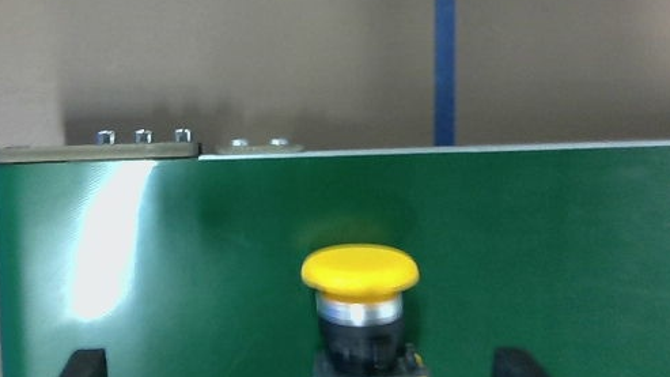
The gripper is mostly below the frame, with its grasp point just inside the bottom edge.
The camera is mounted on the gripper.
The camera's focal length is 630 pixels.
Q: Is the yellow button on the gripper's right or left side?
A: Should be right.
